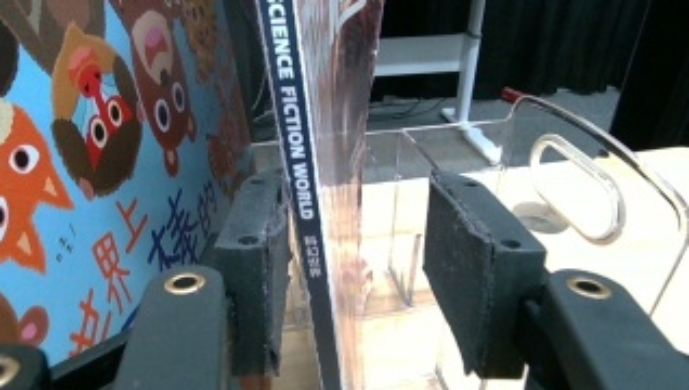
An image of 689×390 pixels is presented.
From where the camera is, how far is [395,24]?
6.053 ft

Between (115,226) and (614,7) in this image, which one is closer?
(115,226)

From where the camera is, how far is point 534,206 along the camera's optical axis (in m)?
0.448

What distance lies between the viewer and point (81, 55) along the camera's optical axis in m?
0.110

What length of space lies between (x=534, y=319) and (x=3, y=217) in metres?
0.093

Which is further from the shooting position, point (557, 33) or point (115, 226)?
point (557, 33)

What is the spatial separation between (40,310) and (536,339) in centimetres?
9.1

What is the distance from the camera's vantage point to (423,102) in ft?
7.234

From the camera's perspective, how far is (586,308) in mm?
65

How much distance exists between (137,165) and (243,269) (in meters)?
0.079

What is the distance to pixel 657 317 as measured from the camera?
345 millimetres

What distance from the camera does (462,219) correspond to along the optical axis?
87 mm

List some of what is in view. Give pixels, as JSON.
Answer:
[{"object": "Science Fiction World magazine", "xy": [317, 139]}]

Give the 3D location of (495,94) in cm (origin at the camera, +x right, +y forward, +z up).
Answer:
(71.7, 228.4, 48.5)

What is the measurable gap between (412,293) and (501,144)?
0.123m

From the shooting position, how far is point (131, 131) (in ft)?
0.432

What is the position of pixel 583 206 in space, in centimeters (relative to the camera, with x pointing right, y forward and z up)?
(22.5, 45.6, -1.1)

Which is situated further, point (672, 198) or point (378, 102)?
point (378, 102)
